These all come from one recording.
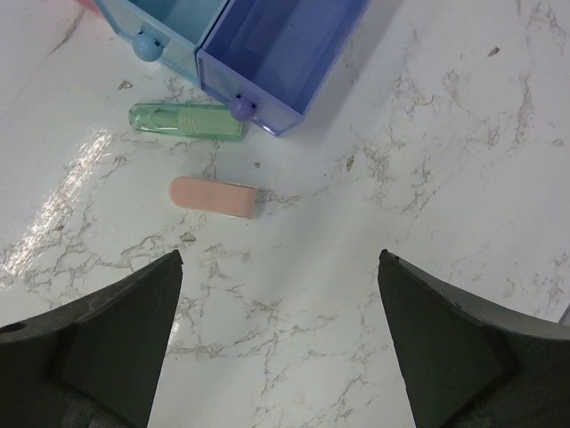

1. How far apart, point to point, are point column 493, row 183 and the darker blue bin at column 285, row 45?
Around 23.2 cm, point to point.
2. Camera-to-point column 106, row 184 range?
26.9 cm or so.
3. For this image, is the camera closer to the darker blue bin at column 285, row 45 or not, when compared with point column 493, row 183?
Yes
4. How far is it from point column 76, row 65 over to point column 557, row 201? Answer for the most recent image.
They're about 45.0 cm apart.
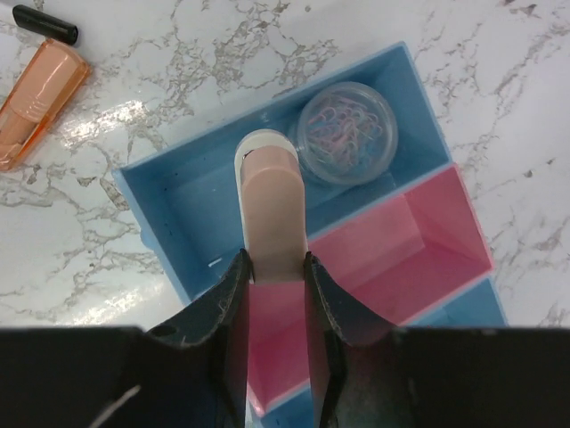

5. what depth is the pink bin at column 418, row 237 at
27.7 cm, roughly.
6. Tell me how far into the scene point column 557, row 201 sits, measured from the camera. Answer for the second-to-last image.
Looks like 34.4 cm.
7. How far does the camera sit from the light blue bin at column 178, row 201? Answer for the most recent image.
Depth: 23.6 cm.
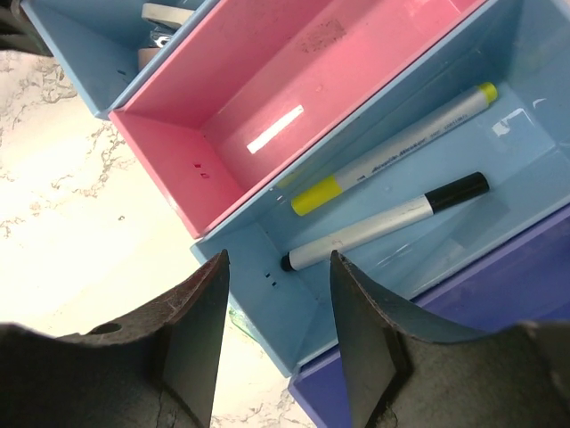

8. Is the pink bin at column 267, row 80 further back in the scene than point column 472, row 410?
Yes
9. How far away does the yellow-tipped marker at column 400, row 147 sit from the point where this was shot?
19.5 cm.
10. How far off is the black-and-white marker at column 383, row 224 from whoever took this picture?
19.9 cm, roughly.
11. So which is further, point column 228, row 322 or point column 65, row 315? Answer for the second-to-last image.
I'd go with point column 65, row 315.
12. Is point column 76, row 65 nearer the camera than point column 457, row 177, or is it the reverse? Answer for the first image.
Point column 76, row 65, by the look of it.
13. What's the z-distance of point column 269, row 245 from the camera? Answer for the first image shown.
It's 29.5 cm away.
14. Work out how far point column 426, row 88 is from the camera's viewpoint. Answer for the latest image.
Estimated at 18.9 cm.
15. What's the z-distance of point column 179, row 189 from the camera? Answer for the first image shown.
I'd say 24.1 cm.
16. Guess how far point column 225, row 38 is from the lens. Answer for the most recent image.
16.6 cm or so.
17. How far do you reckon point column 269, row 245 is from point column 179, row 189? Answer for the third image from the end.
I get 9.2 cm.
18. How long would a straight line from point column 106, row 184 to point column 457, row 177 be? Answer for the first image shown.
approx 30.5 cm
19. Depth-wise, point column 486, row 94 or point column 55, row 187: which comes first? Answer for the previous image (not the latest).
Point column 55, row 187 sits closer.
